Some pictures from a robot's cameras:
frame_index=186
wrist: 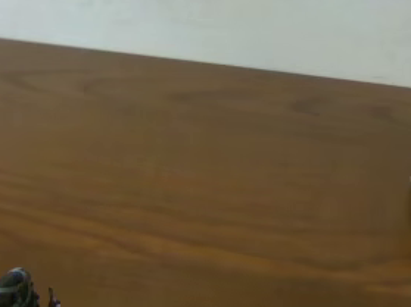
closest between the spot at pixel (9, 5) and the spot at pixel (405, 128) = spot at pixel (405, 128)
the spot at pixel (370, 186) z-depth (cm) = 39.1
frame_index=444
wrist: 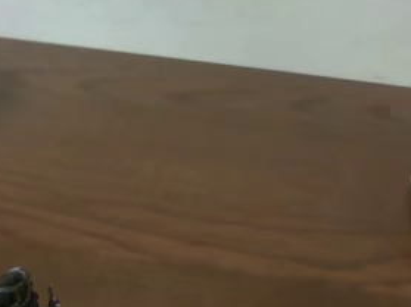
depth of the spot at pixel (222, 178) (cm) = 40.4
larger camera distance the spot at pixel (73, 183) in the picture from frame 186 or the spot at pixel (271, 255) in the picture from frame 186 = spot at pixel (73, 183) in the picture from frame 186
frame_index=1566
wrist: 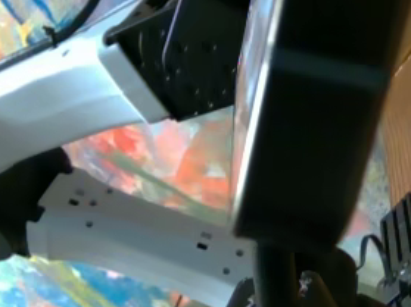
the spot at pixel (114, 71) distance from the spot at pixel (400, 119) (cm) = 60.5
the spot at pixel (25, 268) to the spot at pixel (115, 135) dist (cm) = 58.9
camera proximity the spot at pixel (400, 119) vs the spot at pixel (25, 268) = spot at pixel (400, 119)
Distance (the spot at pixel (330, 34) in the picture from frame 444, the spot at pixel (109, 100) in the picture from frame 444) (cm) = 27.3
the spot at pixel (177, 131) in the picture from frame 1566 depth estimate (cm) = 107.0
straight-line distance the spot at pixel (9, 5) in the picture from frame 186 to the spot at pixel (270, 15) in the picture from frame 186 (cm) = 33.2
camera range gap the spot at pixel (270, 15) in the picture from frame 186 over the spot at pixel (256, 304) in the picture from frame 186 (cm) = 27.7
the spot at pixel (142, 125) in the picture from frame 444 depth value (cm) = 47.7
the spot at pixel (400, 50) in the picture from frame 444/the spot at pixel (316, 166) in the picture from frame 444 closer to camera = spot at pixel (316, 166) in the picture from frame 444
